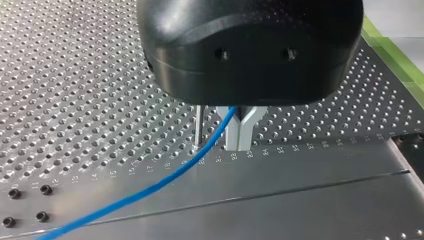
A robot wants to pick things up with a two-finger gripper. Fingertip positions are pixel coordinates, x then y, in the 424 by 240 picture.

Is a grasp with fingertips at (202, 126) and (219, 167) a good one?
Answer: No

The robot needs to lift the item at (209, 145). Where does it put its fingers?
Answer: [[147, 180], [155, 205]]

